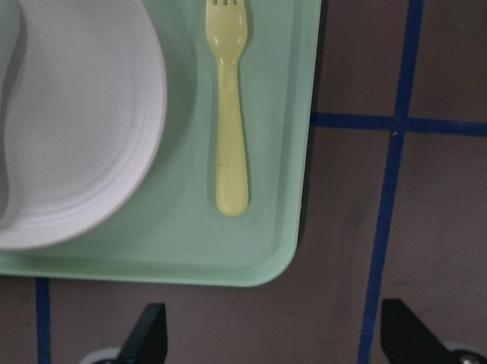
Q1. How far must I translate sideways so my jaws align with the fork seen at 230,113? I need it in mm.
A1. 22 mm left

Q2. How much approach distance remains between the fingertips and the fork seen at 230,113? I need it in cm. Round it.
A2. 8 cm

